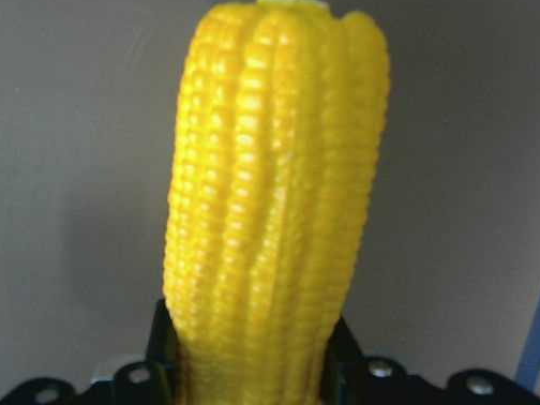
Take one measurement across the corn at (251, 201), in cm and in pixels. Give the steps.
True size ≈ 4.8 cm
Edge pixels: (171, 191), (365, 215)
Size in pixels = sqrt((365 - 171)^2 + (215 - 191)^2) = 195 px
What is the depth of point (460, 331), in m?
0.179
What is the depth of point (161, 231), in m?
0.160
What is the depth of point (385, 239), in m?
0.169
